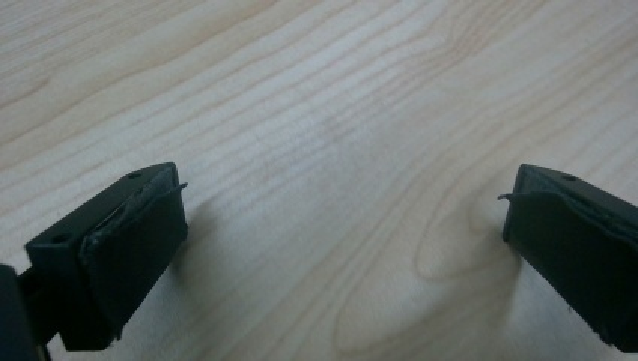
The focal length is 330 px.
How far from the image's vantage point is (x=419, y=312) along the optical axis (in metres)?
0.10

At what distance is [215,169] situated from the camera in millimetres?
110

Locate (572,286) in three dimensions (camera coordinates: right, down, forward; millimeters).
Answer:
(54, 23, 69)

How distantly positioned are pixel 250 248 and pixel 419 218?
0.178 ft

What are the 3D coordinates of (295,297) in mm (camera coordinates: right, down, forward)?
(-7, 34, 96)

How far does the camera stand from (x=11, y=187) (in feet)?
0.34

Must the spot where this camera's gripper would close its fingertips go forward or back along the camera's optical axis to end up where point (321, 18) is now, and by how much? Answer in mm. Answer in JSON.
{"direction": "forward", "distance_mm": 23}

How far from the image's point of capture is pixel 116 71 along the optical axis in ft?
0.40

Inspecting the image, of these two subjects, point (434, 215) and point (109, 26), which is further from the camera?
point (109, 26)

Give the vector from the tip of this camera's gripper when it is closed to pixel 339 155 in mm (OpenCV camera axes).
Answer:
(-3, -11, 0)

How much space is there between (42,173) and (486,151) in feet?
0.49

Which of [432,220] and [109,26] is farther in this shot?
[109,26]

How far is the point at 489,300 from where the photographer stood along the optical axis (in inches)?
3.84

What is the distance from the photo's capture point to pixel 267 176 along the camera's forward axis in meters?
0.11

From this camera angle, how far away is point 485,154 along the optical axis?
11.4 cm

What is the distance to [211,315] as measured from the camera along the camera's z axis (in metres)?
0.09

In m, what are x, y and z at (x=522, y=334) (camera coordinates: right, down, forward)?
(0.059, 0.045, 0.094)

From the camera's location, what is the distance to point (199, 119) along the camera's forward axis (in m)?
0.12

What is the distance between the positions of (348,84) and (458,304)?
0.08m

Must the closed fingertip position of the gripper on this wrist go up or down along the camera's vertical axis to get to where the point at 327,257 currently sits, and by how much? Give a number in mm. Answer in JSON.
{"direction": "down", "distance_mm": 22}

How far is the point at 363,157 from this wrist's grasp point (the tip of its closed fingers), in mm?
11

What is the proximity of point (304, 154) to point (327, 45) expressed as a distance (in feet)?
0.16

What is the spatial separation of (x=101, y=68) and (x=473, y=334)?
0.16 meters

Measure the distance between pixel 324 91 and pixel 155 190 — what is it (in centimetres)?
7.0
